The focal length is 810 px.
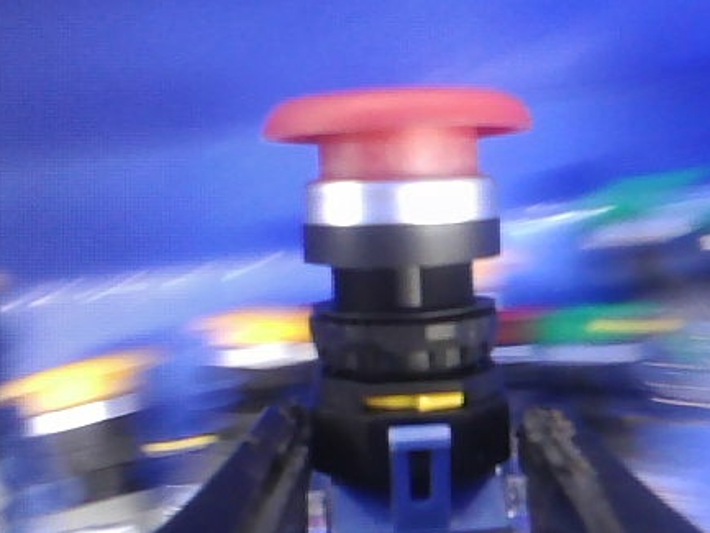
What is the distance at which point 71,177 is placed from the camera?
277 millimetres

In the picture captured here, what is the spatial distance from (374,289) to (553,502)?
0.038m

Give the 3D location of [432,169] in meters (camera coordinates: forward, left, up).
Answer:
(0.107, -0.010, 0.013)

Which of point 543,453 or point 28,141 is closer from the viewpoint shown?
point 543,453

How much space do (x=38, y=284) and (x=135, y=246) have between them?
3.2cm

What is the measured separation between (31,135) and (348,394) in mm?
184

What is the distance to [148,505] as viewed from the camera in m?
0.233

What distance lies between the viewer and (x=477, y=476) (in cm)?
10.6

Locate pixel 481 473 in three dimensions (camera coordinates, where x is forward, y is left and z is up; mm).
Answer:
(106, -17, -27)

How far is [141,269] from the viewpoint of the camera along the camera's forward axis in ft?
0.899

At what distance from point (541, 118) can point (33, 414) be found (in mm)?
193

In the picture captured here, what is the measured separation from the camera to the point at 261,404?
245 mm

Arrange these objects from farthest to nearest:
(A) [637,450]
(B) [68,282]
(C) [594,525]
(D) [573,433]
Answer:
(B) [68,282], (A) [637,450], (D) [573,433], (C) [594,525]

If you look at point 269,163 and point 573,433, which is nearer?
point 573,433

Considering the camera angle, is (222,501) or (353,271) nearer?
(222,501)

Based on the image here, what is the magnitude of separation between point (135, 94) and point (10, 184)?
0.063m

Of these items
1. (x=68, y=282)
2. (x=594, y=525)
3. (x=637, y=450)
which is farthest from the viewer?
(x=68, y=282)

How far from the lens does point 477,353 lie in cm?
11.1

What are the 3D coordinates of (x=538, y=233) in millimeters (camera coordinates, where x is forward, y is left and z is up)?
(279, -64, 12)

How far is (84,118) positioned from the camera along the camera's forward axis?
0.249 metres

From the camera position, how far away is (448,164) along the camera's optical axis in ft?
0.354

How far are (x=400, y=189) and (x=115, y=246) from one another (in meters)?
0.190

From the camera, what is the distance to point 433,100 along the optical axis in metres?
0.104
